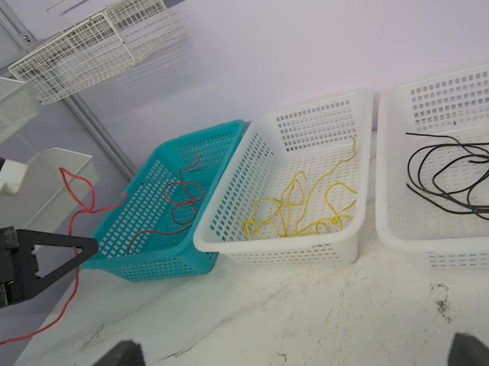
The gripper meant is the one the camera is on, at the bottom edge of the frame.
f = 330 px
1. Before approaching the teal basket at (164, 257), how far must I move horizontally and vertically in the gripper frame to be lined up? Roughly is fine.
It's 19 cm left and 25 cm down.
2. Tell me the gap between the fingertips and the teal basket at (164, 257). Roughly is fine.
That's about 45 cm.
